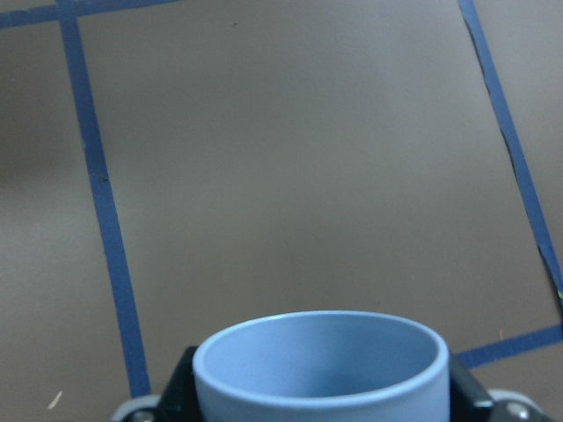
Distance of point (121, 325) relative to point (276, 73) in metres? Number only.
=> 0.162
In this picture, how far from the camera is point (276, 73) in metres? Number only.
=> 0.238
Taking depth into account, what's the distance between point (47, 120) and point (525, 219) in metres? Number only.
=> 0.277
